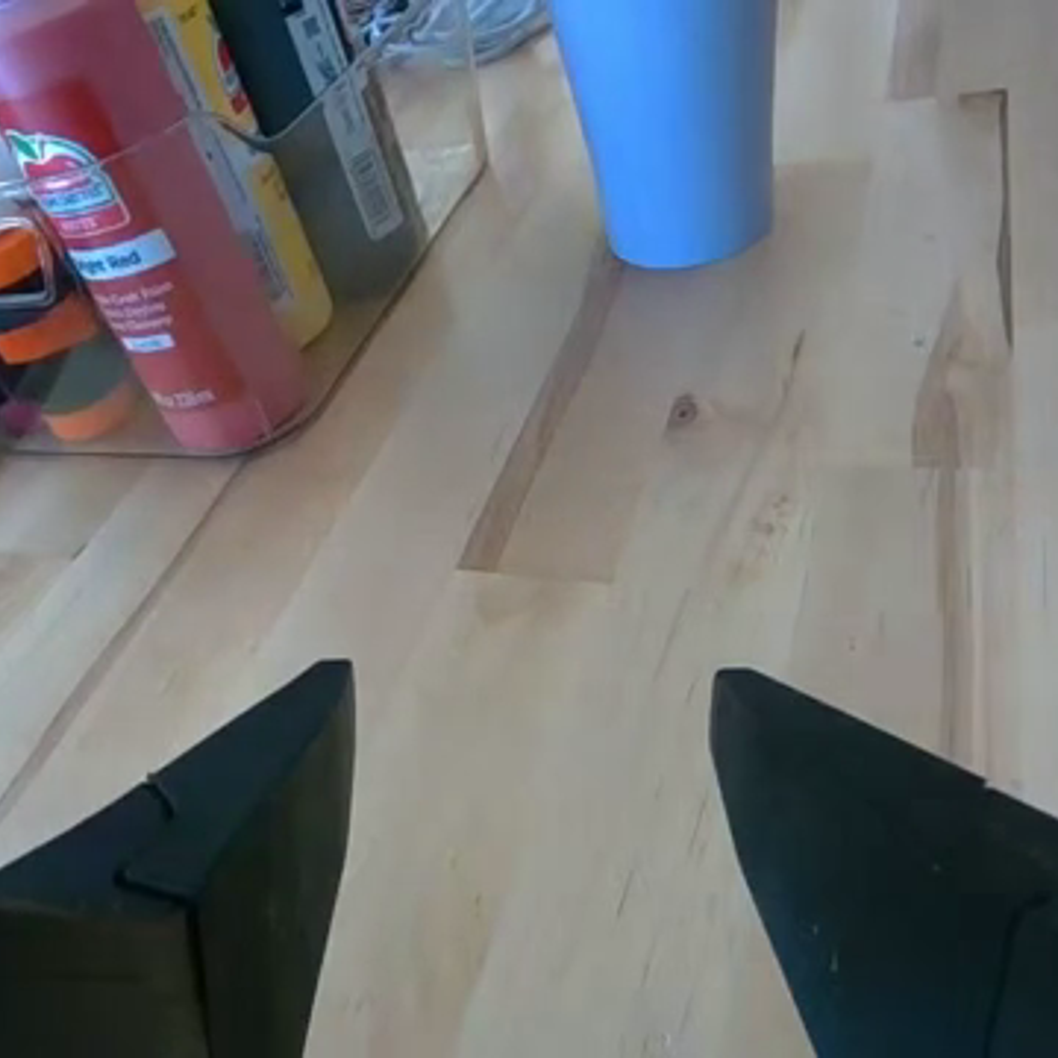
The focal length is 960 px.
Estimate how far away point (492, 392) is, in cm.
31.0
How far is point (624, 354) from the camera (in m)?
0.306
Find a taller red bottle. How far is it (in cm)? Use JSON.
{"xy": [60, 57], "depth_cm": 23.1}
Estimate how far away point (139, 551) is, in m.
0.302
